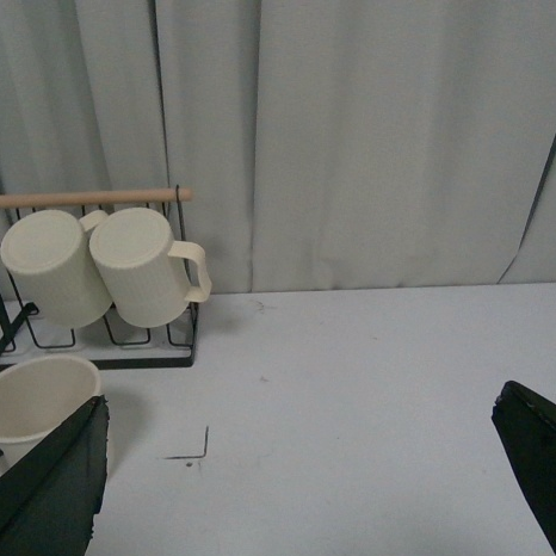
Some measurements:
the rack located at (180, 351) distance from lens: 53.1 cm
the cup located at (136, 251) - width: 8.9 cm
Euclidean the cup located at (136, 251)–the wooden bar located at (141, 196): 9.1 cm
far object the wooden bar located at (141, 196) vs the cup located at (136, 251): the wooden bar
